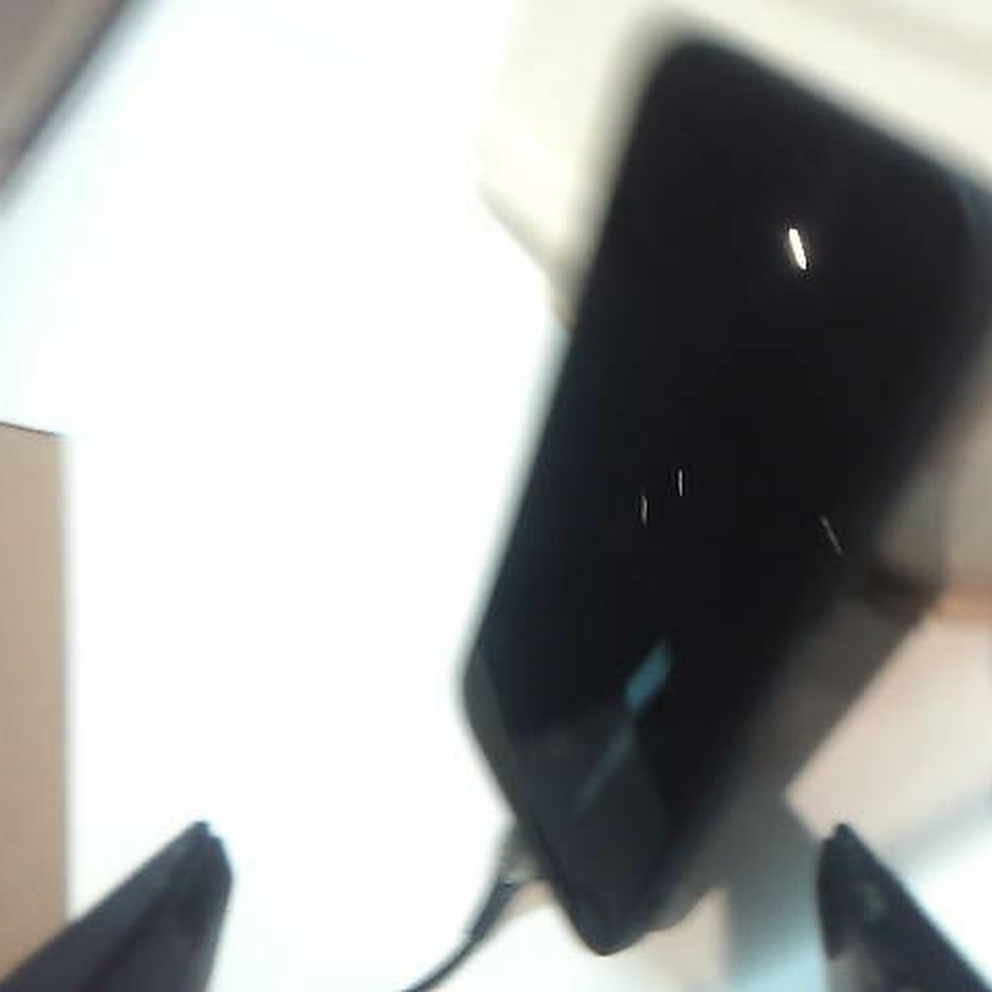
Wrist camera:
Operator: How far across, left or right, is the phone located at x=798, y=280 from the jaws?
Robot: 3.5 centimetres to the right.
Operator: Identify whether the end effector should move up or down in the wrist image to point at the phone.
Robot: Up.
